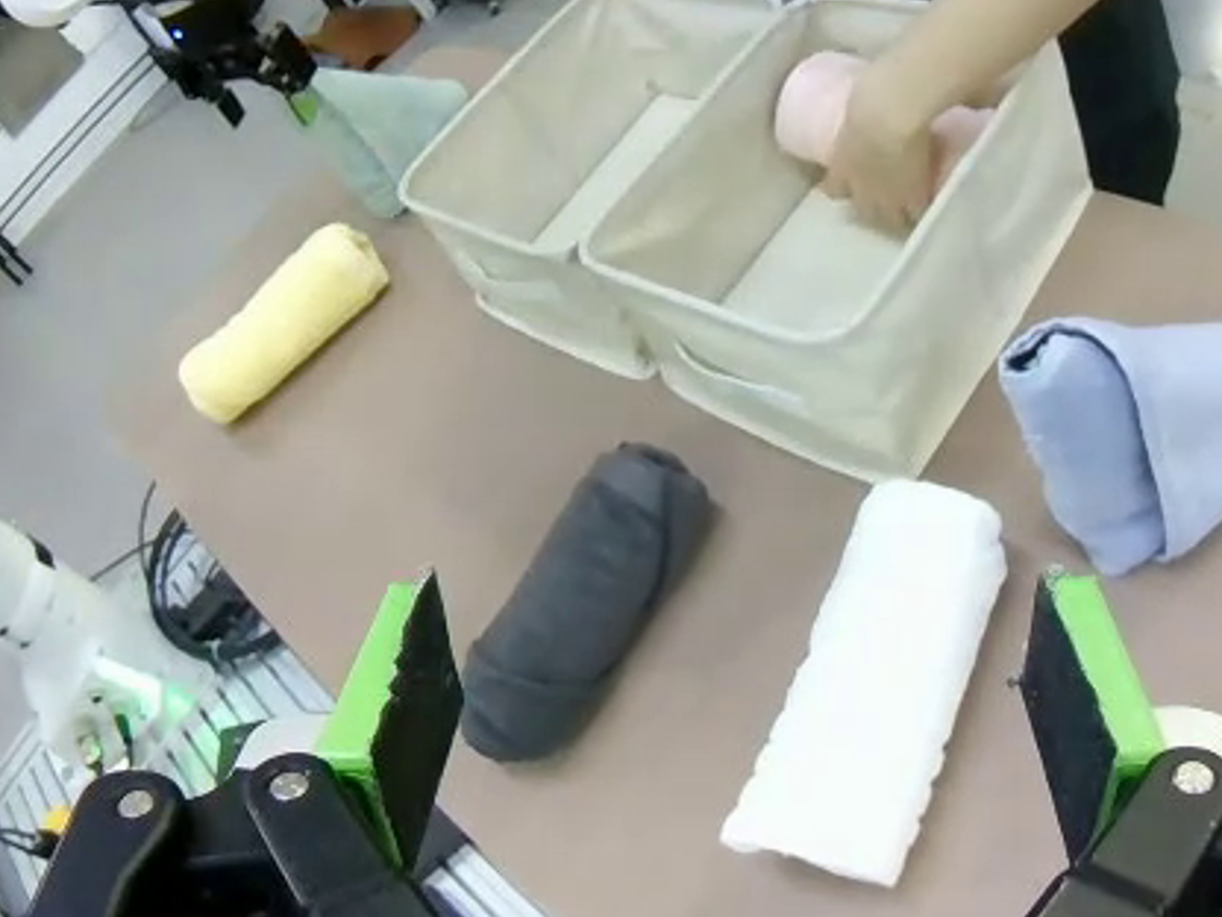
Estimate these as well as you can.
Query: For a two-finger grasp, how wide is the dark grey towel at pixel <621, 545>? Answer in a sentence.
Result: I'd put it at 75 mm.
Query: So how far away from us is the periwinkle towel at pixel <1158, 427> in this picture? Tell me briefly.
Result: Roughly 470 mm from the viewpoint.
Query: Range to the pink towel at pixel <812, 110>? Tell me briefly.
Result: Close to 755 mm.
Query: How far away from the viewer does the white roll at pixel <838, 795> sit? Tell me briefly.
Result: Close to 469 mm.
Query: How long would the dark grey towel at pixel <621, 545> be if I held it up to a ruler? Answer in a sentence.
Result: I'd say 213 mm.
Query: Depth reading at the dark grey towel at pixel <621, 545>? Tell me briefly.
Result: Depth: 614 mm.
